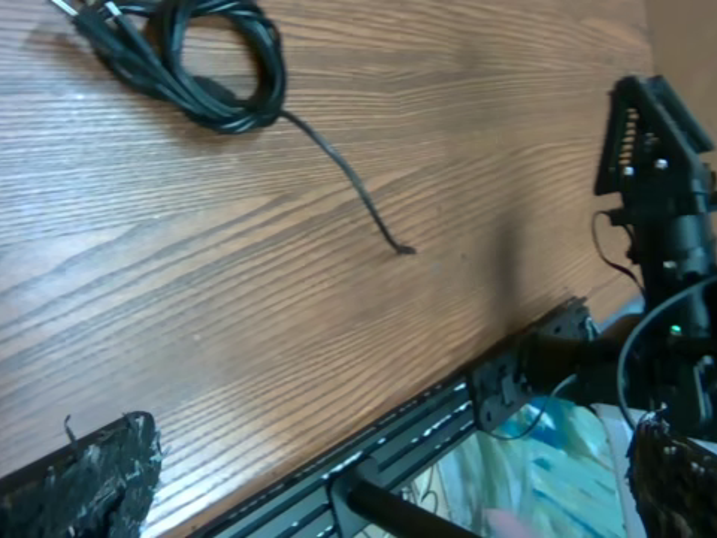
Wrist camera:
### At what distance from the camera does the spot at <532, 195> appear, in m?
That's 0.580 meters.

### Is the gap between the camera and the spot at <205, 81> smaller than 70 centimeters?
Yes

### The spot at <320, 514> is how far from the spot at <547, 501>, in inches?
Close to 49.0 inches.

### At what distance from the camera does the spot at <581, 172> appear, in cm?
The camera is 65.5 centimeters from the spot at <581, 172>.

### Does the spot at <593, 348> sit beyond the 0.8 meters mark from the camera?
No

